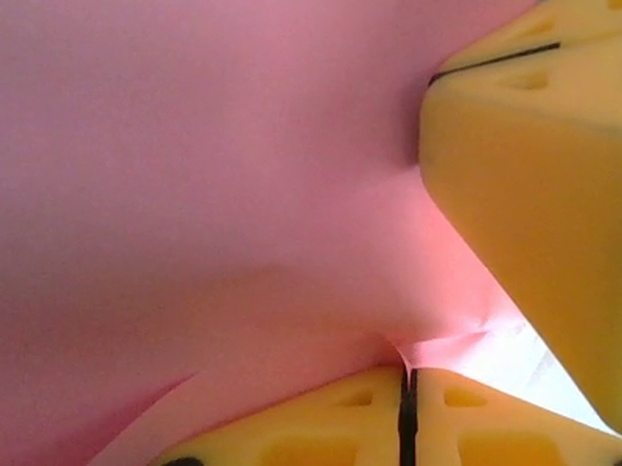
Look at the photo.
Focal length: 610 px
Where's the pink sheet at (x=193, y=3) relative to you, gripper frame, all three ways? Answer in centimetres. No need to be exact.
left by 2 cm, up by 6 cm, back by 1 cm
